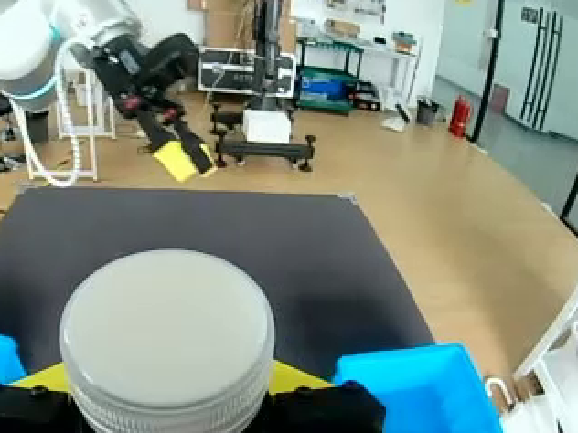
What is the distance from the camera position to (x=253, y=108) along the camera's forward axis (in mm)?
2643

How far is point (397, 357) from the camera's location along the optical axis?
385mm

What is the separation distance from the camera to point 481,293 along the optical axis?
185.7 cm

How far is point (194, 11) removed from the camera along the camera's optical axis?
3.717 meters

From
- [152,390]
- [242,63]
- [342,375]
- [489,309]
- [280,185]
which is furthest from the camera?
[242,63]

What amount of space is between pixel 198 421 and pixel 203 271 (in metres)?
0.032

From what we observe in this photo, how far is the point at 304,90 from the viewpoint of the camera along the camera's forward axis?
401.4cm

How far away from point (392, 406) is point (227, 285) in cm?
40.4

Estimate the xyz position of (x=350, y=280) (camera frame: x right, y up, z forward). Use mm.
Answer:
(97, -97, 590)

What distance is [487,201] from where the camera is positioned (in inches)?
111.34

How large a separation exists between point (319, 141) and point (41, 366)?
306.1 cm

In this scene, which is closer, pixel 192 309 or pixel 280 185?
pixel 192 309

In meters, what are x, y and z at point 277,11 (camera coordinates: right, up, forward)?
(-0.012, 1.306, 2.247)

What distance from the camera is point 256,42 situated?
2402 millimetres

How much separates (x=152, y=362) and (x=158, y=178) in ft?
7.874

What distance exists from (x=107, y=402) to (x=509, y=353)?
6.198 feet

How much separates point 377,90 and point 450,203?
226.3 centimetres

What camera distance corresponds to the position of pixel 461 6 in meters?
4.044

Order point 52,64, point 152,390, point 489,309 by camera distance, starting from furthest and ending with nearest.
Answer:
point 489,309 > point 52,64 > point 152,390

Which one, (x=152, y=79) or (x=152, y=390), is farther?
(x=152, y=79)

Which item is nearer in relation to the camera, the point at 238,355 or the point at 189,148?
the point at 238,355

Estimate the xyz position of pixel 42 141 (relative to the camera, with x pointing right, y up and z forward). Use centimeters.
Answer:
(-179.8, 58.1, 242.3)

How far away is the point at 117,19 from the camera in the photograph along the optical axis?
0.379 metres
